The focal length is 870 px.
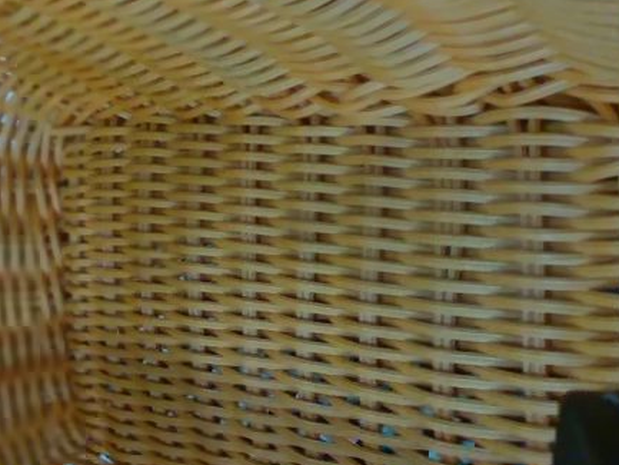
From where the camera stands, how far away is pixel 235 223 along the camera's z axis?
11.23 inches

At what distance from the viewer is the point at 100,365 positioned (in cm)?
32.1

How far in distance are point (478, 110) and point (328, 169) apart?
5.0 centimetres

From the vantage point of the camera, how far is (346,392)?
26.0 cm

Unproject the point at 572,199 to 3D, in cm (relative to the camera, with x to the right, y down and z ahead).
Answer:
(6.9, -0.9, 22.9)

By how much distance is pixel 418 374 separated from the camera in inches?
9.64

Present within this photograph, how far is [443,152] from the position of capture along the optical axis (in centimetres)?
24.3

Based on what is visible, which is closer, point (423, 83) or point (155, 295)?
point (423, 83)

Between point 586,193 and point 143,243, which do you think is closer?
point 586,193

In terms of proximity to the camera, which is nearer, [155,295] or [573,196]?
[573,196]

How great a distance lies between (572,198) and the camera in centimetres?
22.9

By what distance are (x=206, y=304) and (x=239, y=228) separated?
1.15 inches

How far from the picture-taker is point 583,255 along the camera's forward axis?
227 mm

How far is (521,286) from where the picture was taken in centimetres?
23.1

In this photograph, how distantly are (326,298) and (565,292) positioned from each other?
7.2cm

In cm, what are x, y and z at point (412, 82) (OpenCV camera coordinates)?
(2.7, -4.0, 23.0)

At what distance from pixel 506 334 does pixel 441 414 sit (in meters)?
0.03

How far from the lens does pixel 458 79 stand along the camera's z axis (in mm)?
225

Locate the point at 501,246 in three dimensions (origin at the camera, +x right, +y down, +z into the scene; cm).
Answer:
(5.2, 0.4, 23.6)

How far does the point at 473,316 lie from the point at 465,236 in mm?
22
